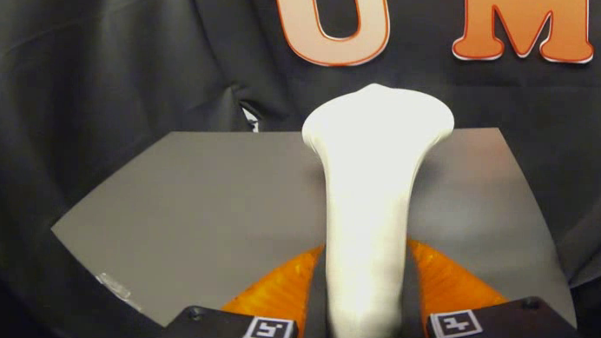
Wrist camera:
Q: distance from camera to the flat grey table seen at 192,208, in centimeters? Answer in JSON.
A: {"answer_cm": 27.9}
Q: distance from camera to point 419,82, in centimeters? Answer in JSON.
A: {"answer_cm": 59.6}
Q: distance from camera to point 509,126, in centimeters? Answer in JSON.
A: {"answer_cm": 51.7}
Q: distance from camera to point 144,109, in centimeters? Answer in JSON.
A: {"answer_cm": 70.4}
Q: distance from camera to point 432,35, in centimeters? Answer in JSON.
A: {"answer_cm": 50.2}
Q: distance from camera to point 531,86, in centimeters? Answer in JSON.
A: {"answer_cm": 42.6}
